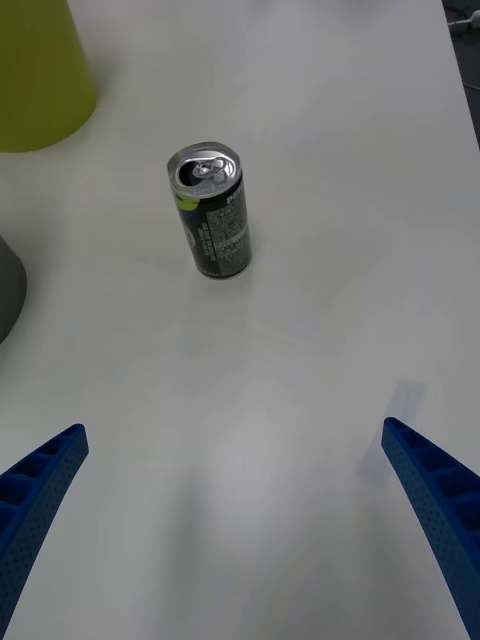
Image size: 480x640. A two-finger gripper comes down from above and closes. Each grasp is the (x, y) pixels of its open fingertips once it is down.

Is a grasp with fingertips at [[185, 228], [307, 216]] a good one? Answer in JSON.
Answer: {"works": false, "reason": "finger_hits_object"}

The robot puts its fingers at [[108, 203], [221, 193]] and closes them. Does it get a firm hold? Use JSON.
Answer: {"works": false, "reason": "finger_hits_object"}

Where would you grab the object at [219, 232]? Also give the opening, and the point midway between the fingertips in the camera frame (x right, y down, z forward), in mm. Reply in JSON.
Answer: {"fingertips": [[163, 210], [258, 189]], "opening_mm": 73, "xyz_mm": [-21, -92, 295]}

